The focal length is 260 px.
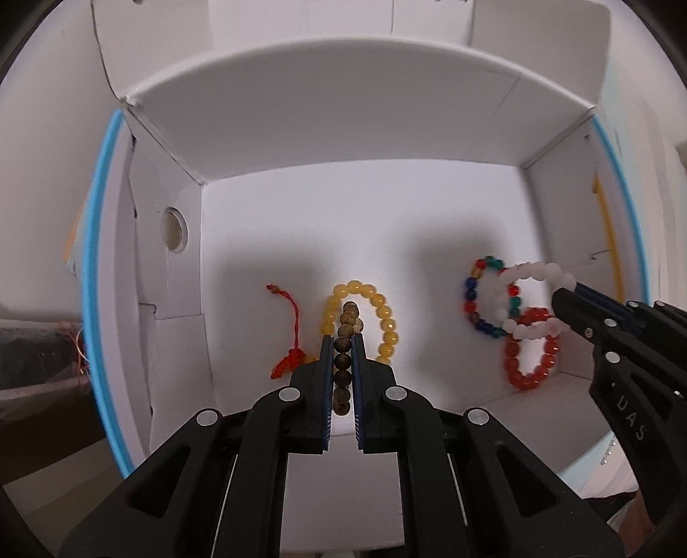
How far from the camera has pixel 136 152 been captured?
0.341 ft

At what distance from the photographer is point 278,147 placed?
0.568 ft

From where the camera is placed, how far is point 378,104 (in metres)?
0.139

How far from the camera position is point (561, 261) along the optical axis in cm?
19.0

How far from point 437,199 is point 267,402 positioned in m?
0.200

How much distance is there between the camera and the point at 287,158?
0.623ft

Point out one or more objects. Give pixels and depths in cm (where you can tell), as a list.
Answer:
- yellow bracelet [378, 312]
- open white box [343, 141]: 17.9 cm
- brown wooden bracelet [343, 356]

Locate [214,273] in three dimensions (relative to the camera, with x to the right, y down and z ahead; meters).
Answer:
(-0.101, -0.007, 0.193)

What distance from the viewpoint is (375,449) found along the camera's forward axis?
63mm

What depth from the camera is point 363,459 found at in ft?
0.486

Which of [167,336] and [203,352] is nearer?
[167,336]

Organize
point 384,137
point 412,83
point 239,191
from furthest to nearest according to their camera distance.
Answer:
point 239,191
point 384,137
point 412,83

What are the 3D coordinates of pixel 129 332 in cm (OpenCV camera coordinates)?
(-10.6, 2.5, 9.9)

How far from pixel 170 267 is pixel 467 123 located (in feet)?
0.774

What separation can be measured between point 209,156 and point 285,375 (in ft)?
0.573

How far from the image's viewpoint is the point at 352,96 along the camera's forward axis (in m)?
0.131

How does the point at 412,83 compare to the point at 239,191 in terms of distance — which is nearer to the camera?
the point at 412,83

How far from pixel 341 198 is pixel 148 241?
144mm
